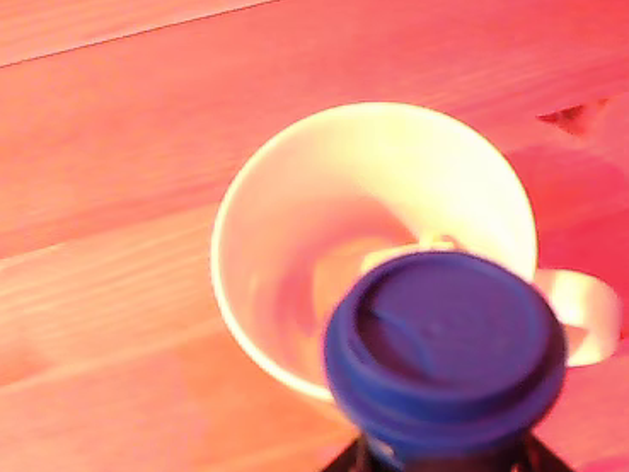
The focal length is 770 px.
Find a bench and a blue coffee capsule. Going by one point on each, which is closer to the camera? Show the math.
Bench: at (65, 302), depth: about 26.7 cm
Blue coffee capsule: at (445, 358), depth: about 9.2 cm
Compare the depths: 9.2 < 26.7
Closer: blue coffee capsule
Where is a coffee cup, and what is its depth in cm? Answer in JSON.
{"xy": [355, 242], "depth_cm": 25.7}
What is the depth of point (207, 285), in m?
0.269
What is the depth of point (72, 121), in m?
0.290
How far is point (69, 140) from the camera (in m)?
0.287
